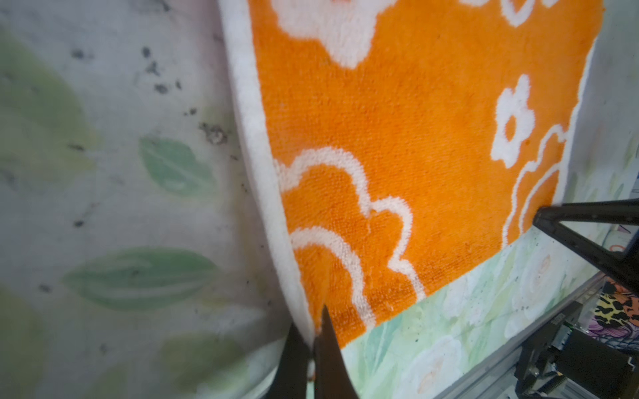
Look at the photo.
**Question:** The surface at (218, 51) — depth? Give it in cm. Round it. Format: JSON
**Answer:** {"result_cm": 6}

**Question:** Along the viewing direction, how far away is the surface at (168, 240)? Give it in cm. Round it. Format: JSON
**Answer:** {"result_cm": 7}

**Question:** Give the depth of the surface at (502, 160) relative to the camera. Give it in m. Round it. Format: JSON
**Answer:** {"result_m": 0.15}

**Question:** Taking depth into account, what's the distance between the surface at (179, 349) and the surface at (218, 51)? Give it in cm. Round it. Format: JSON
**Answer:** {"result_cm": 9}

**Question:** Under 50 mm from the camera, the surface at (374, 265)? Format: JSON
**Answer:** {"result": false}

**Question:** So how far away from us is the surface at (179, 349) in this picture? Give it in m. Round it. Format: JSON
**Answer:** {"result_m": 0.08}

